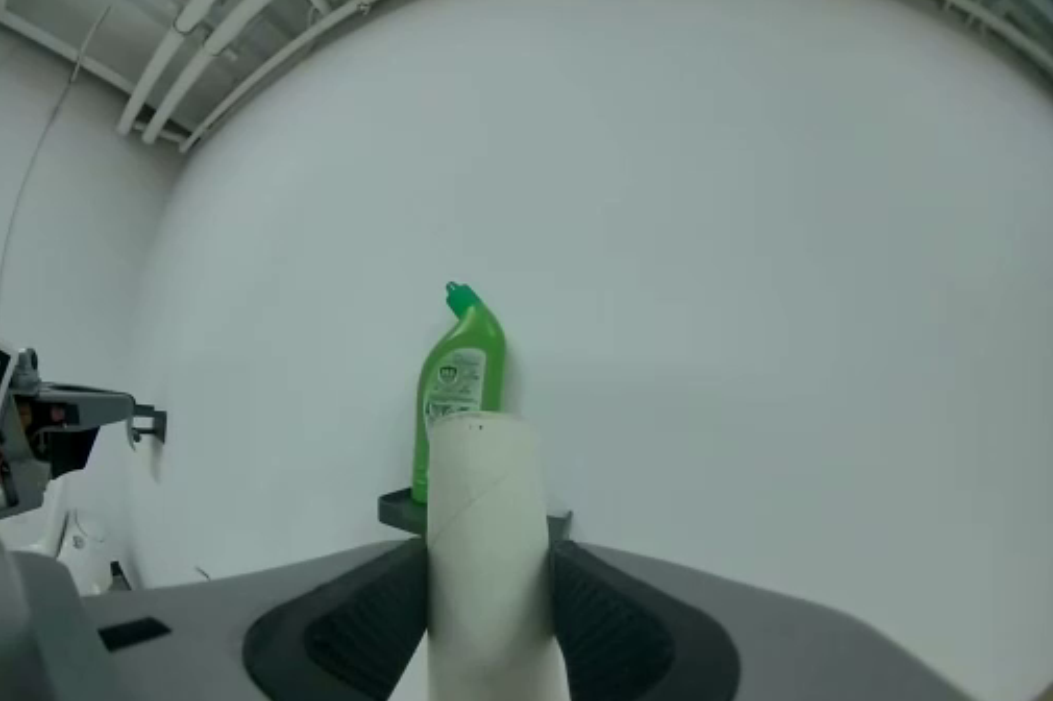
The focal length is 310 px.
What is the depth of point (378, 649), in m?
0.07
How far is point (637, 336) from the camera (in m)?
0.30
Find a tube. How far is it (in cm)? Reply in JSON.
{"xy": [488, 543], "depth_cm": 9.5}
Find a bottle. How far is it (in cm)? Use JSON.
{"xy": [461, 374], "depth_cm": 31.0}
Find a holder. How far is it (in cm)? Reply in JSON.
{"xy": [403, 510], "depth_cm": 26.7}
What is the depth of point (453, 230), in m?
0.39
